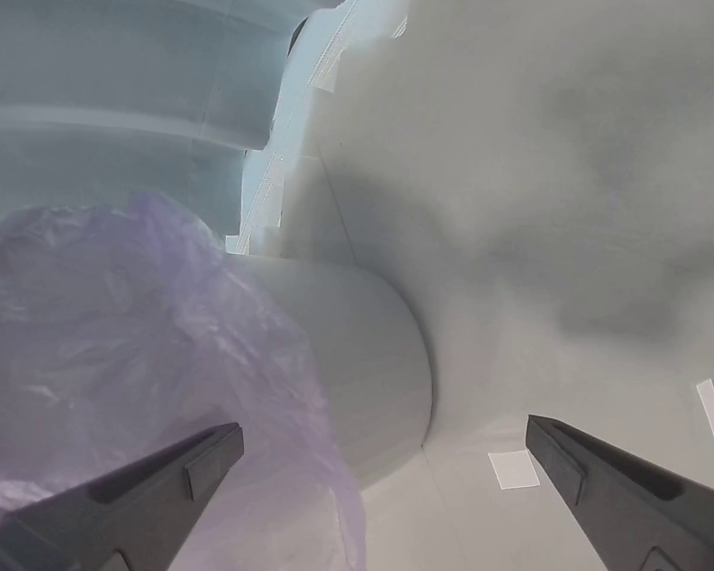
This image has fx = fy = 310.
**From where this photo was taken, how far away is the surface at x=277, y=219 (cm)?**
41.9

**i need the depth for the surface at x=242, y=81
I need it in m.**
0.323

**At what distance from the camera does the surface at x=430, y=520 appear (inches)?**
7.6

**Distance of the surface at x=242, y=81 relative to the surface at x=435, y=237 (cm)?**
31.5

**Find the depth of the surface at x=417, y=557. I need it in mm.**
201

